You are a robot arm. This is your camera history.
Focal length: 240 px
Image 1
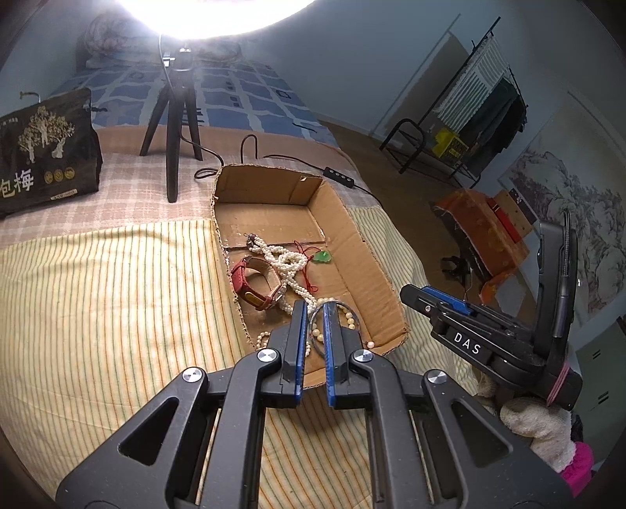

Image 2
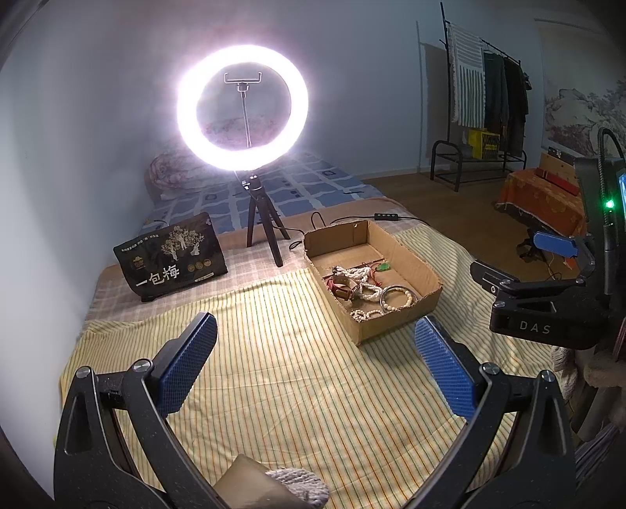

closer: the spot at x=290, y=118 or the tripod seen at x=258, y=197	the spot at x=290, y=118
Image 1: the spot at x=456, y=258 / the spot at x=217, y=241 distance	131.4 cm
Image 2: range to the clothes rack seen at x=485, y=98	147.1 cm
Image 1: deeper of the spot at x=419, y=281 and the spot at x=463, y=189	the spot at x=463, y=189
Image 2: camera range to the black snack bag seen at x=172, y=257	45.2 cm
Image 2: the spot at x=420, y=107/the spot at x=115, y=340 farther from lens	the spot at x=420, y=107
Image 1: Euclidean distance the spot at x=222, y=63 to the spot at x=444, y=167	267.8 cm
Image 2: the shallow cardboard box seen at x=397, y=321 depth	33.6 cm
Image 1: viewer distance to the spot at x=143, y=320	18.4 cm
